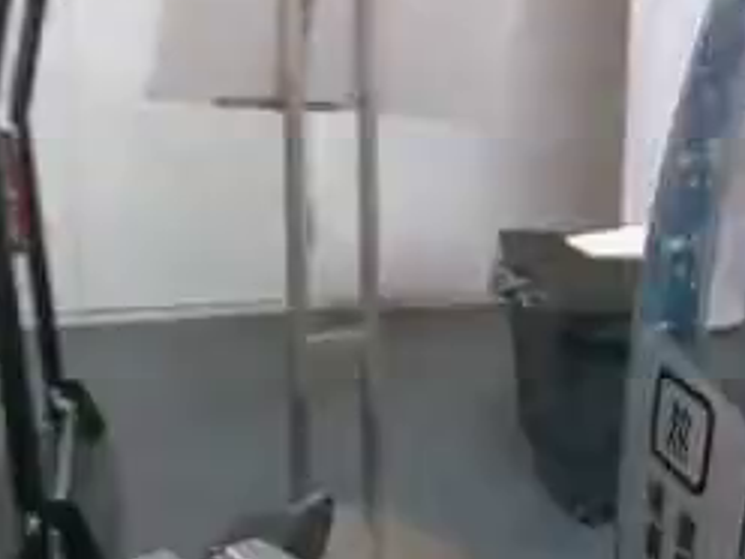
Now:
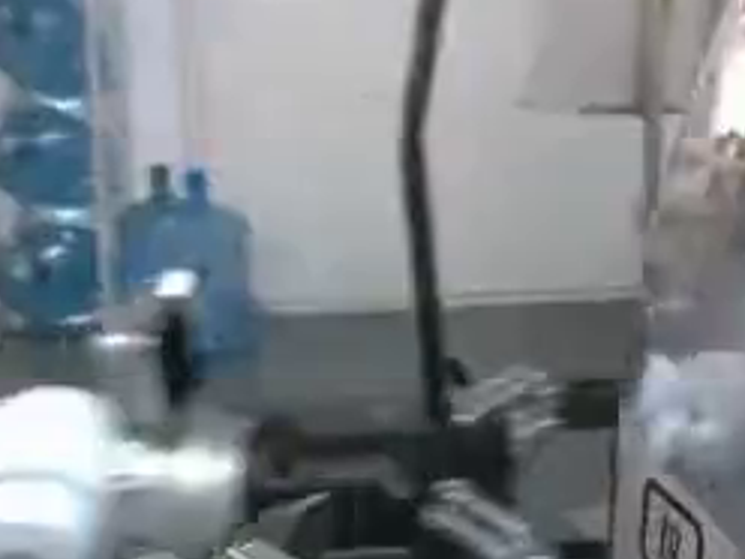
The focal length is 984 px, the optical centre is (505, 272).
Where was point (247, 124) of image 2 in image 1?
out of view
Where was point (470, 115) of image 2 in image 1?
[122, 112]
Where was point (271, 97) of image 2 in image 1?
out of view
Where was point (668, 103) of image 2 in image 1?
[311, 99]
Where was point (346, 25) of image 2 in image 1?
out of view
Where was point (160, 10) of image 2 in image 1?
out of view
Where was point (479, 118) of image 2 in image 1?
[132, 116]
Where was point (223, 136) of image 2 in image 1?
out of view
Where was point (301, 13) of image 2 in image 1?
out of view
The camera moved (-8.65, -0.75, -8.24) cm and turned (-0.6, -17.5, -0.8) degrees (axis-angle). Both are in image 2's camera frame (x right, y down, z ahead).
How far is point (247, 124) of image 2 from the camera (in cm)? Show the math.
Match in image 1: out of view, so can't triangulate
Estimated depth ≈ 292.4 cm
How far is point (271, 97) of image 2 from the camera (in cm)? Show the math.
Match in image 1: out of view, so can't triangulate
Estimated depth ≈ 292.2 cm
